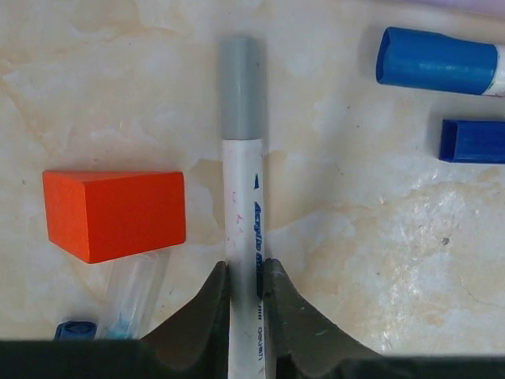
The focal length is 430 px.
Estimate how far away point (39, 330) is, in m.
0.16
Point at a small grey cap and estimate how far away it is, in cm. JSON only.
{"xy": [241, 59], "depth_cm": 13.3}
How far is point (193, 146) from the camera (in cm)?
14.3
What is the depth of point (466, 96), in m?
0.14
